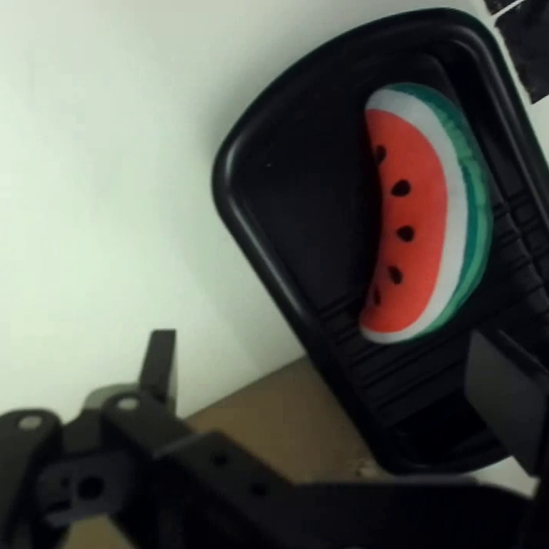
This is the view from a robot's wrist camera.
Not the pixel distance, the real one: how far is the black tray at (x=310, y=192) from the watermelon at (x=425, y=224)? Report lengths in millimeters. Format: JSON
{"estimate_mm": 61}
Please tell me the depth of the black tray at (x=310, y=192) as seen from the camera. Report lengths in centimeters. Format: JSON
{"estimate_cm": 30.1}
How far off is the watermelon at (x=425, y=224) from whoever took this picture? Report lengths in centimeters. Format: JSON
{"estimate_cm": 27.6}
